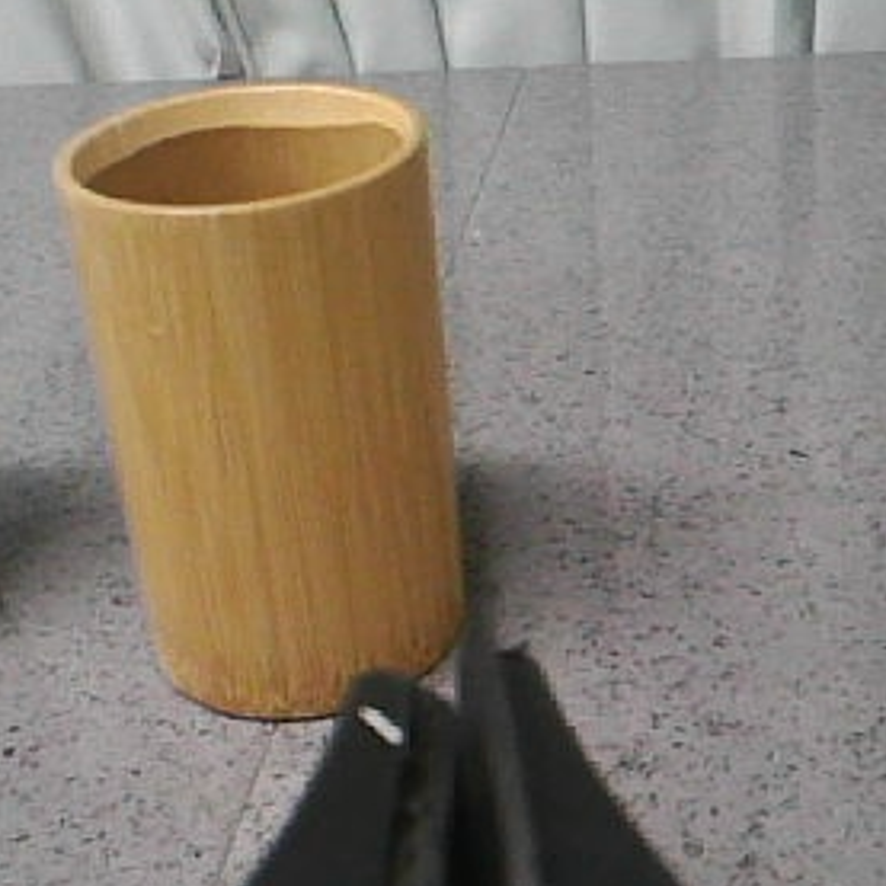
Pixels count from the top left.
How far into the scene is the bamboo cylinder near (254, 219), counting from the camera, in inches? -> 12.6 in
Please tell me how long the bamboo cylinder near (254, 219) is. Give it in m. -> 0.152 m
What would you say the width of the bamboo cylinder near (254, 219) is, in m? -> 0.078 m
